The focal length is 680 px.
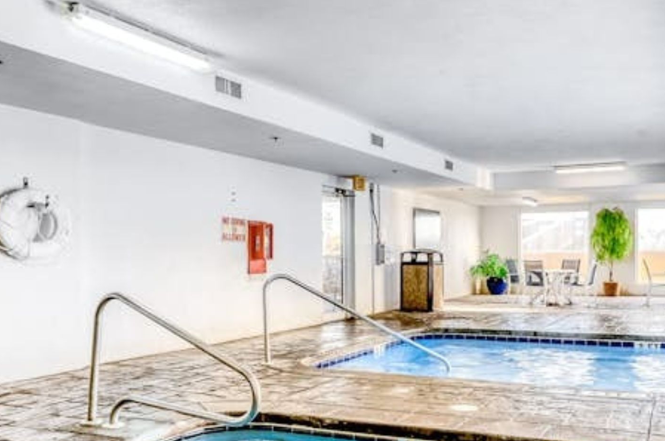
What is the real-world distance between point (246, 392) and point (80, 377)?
1.66 meters

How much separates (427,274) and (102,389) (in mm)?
6731

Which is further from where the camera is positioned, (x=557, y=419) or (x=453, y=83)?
(x=453, y=83)

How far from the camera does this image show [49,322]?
19.8ft

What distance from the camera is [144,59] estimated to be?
501cm

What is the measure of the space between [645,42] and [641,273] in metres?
11.7

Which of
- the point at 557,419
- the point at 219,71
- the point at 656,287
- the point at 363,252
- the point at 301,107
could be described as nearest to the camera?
the point at 557,419

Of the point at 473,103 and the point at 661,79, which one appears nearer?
the point at 661,79

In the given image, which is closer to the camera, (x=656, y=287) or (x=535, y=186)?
(x=535, y=186)

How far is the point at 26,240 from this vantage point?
578 cm

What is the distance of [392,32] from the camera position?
15.4ft

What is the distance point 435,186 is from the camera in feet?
38.0

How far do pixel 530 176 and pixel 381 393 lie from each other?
8.26 meters

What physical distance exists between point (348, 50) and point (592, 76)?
7.06ft

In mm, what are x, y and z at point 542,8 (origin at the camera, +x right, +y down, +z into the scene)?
(1316, -1304, 4137)

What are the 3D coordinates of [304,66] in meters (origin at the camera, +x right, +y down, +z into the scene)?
(-0.19, -1.22, 5.59)

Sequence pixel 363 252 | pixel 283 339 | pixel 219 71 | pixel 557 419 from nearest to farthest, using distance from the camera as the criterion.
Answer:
pixel 557 419, pixel 219 71, pixel 283 339, pixel 363 252

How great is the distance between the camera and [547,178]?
38.9ft

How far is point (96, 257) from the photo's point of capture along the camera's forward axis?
653 centimetres

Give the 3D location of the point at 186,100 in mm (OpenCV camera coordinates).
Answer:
(-1087, -910, 5490)

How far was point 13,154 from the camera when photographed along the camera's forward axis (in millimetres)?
5869

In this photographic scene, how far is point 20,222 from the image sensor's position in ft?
18.9

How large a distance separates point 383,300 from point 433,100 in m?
5.42
